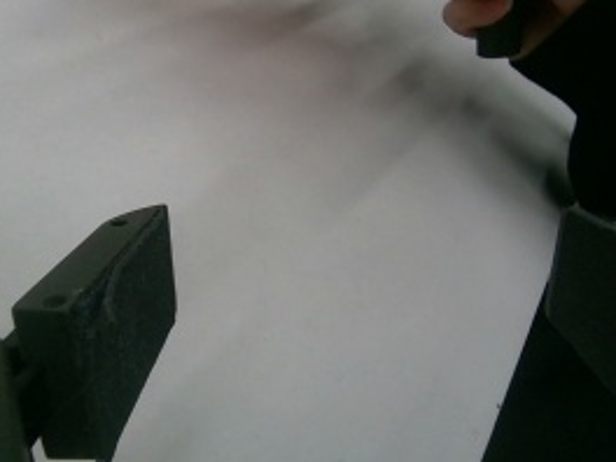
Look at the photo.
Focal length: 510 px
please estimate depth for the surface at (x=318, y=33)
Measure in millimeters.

307 mm

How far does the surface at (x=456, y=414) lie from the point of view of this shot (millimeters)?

212 mm

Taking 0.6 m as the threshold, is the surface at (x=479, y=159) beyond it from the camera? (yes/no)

no

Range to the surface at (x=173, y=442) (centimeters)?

16.1 cm

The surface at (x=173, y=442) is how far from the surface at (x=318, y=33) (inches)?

9.6 in

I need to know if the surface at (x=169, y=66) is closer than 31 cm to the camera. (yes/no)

yes

